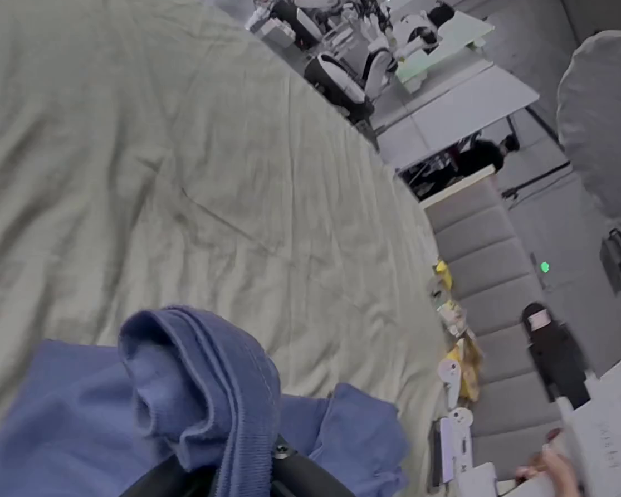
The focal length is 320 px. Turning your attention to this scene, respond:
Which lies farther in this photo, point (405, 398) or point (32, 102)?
point (405, 398)

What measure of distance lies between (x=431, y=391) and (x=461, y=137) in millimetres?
2581

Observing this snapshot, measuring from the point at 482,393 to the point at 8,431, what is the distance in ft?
3.625

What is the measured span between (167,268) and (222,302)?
62mm

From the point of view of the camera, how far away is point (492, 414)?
31.41 inches

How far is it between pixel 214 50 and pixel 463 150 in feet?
13.758

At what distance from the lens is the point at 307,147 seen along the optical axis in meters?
0.625

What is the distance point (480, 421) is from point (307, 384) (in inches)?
31.95

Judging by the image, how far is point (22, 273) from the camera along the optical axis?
0.147 metres

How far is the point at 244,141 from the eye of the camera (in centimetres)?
44.2

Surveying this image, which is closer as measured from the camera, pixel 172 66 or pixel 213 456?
pixel 213 456

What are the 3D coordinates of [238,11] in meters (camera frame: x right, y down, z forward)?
(-0.585, -2.496, 2.693)

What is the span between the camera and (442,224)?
1290mm

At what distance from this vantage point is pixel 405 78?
3365 mm

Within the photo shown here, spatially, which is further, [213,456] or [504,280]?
[504,280]

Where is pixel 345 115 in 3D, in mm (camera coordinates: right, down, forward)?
(365, -1237, 2846)

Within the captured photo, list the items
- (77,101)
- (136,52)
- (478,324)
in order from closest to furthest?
(77,101) → (136,52) → (478,324)

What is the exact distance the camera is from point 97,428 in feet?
0.442

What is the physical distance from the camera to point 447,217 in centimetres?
128.8

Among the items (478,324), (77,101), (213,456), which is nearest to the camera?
(213,456)

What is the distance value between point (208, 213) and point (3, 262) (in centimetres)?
20.4

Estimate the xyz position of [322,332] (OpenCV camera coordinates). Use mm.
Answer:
(17, 105, 392)

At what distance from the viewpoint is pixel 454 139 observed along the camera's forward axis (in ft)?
8.704
